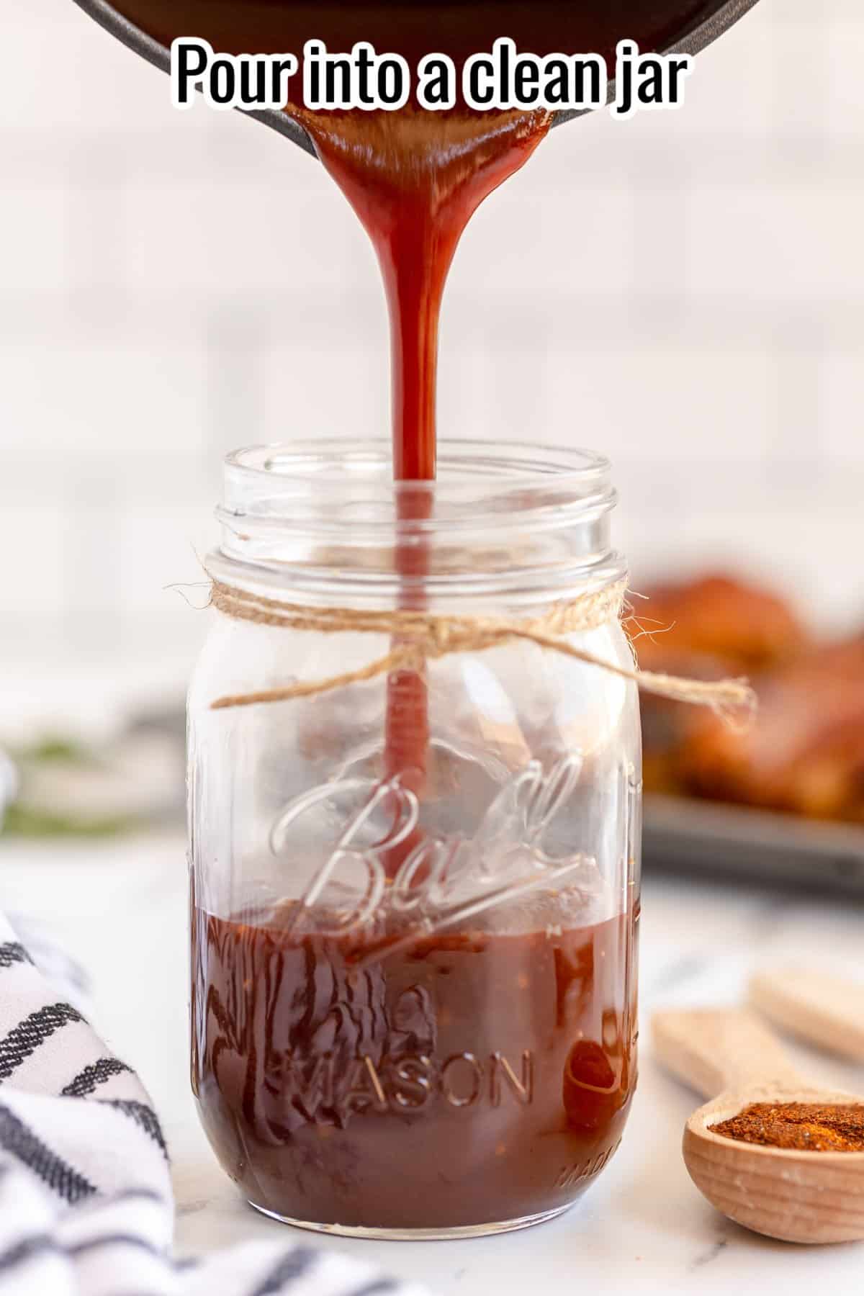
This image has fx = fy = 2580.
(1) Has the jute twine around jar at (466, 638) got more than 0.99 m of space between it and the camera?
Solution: nope
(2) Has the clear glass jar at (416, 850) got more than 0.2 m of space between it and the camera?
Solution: yep
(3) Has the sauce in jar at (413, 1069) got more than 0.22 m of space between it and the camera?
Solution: yep
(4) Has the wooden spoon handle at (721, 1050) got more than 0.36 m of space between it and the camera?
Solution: yep
